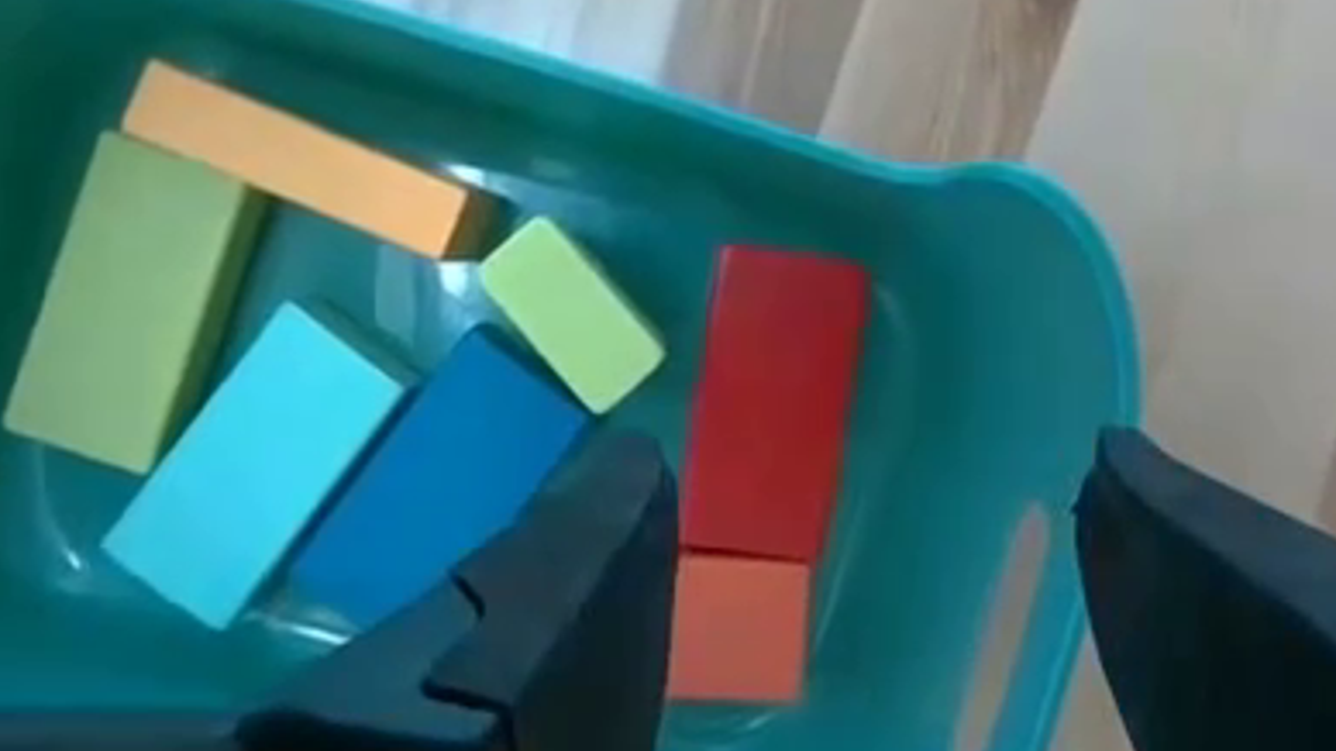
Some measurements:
1. Which is nearer the left edge of the frame, the orange block seen at (742, 594) or the light green block seen at (160, 232)?
the light green block
2. Would taping a card over the left half of the image leave the light green block seen at (160, 232) mostly uncovered?
no
3. Reading the image from its top edge downward, does the red block seen at (786, 315) come after the orange block seen at (742, 594)?
no
4. Looking from the bottom of the picture upward, is the light green block seen at (160, 232) seen later than the orange block seen at (742, 594)?
yes
